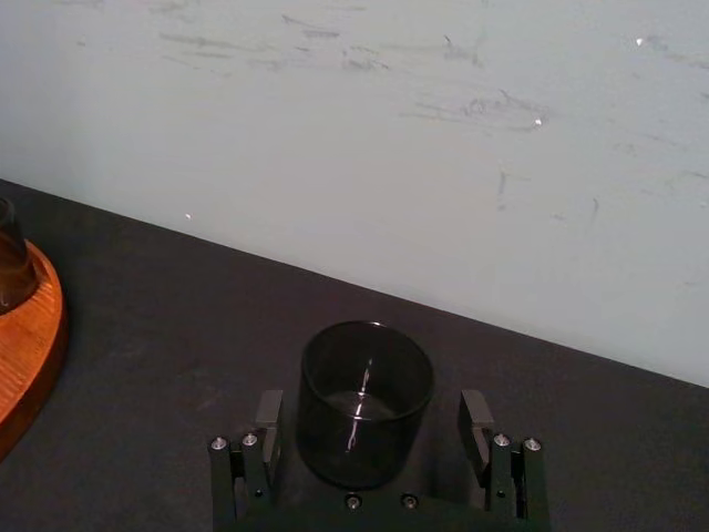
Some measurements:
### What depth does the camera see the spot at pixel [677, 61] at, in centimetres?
~25.5 cm

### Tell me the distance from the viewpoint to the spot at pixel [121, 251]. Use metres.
~0.385 m

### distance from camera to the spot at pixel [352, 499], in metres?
~0.124 m

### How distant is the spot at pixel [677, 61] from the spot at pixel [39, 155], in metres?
~0.534 m

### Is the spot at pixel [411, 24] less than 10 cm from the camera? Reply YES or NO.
NO

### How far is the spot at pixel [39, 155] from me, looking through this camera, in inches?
~16.9 in

